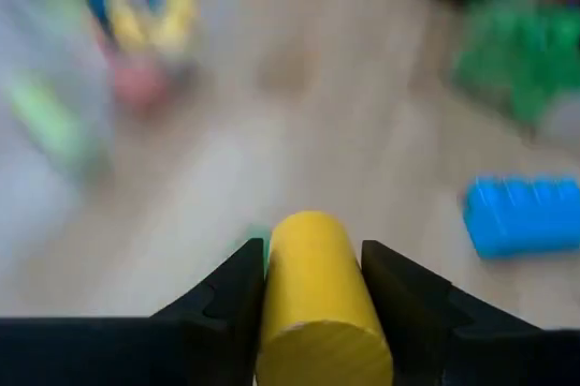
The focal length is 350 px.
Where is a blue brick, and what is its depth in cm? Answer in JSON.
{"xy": [532, 218], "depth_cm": 28.2}
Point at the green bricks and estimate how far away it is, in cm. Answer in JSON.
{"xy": [527, 59], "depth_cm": 34.5}
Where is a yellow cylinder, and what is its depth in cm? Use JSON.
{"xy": [320, 290], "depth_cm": 7.9}
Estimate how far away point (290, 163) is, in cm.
28.2
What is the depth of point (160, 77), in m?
0.26
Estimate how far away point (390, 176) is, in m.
0.30
